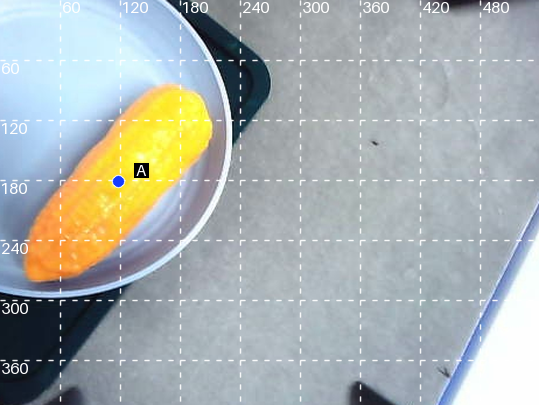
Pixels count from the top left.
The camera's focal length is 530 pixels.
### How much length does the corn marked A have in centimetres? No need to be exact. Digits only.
13

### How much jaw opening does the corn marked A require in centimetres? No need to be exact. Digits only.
4

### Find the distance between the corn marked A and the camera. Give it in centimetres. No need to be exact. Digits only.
27

